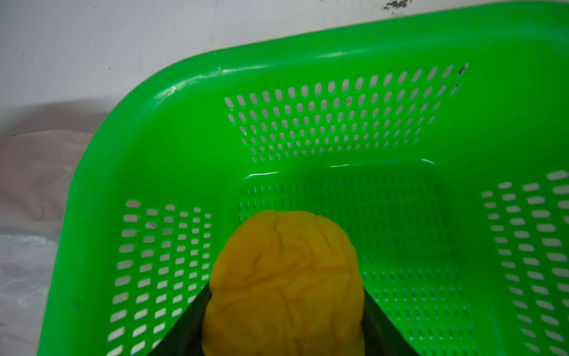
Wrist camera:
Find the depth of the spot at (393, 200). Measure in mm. 164 mm.
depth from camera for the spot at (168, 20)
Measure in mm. 250 mm.
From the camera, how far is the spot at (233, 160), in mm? 160 mm.
